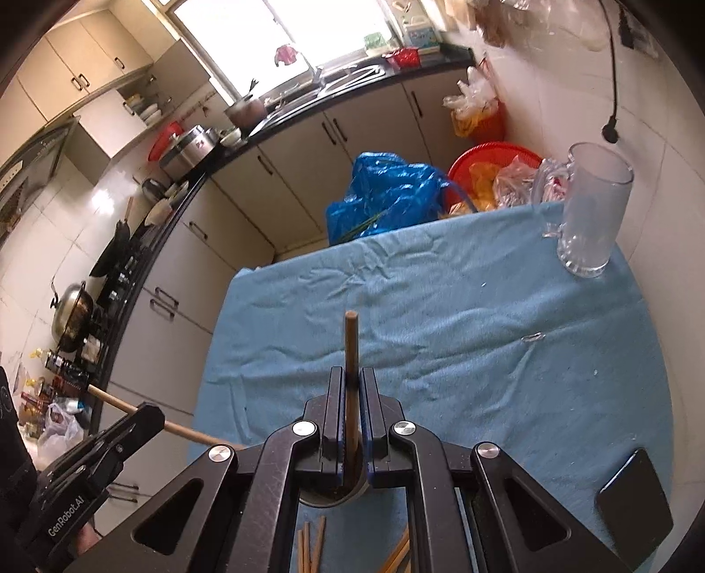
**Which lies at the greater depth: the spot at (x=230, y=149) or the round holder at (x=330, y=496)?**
The spot at (x=230, y=149), I'd say.

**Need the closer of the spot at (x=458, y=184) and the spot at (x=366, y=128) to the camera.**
The spot at (x=458, y=184) is nearer the lens.

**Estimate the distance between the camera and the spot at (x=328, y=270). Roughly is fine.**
Close to 0.44 m.

